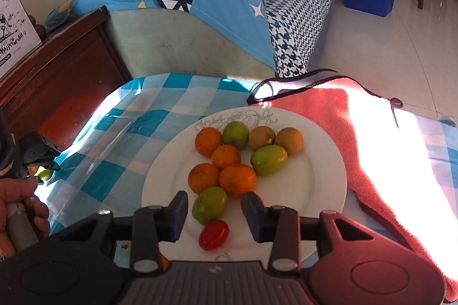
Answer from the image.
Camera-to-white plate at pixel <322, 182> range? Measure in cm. The white plate at pixel <322, 182> sits 19.6 cm from the camera.
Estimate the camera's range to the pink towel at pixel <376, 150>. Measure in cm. The distance between the lens and the pink towel at pixel <376, 150> is 18.4 cm.
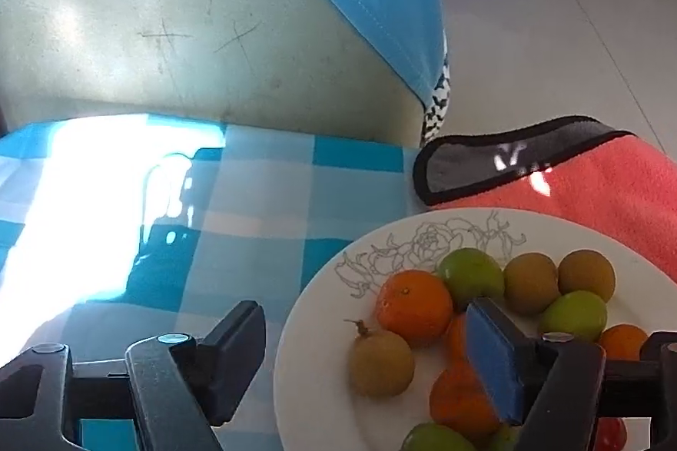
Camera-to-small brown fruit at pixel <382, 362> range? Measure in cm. The small brown fruit at pixel <382, 362> sits 21.5 cm from the camera.
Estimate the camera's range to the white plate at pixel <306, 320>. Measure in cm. The distance between the lens and the white plate at pixel <306, 320> is 23.9 cm.
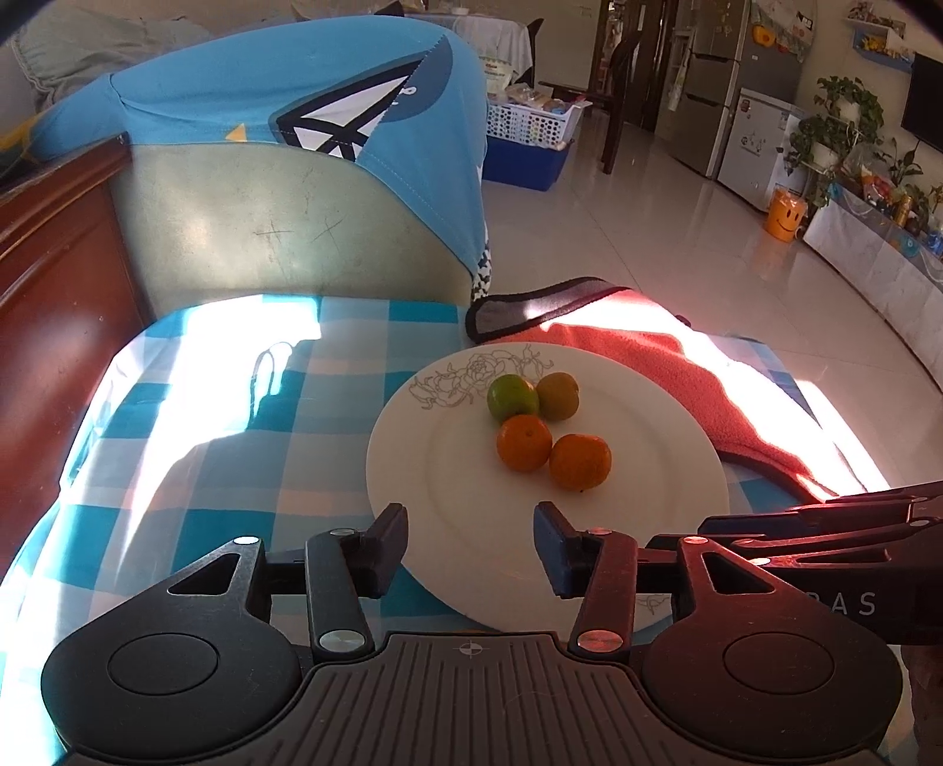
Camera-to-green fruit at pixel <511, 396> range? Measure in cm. The green fruit at pixel <511, 396> sits 24.8 cm from the camera.
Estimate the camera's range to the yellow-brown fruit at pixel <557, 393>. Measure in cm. The distance between the lens and the yellow-brown fruit at pixel <557, 393> is 25.7 cm.
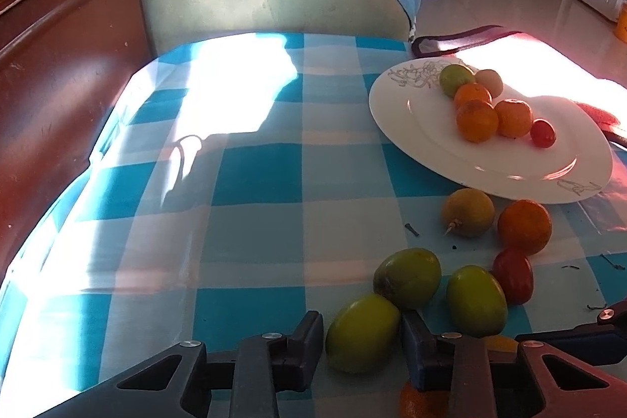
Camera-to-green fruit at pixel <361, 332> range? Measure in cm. The green fruit at pixel <361, 332> sits 14.1 cm from the camera.
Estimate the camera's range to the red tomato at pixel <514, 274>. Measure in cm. The distance between the lens and the red tomato at pixel <514, 274> is 17.7 cm.
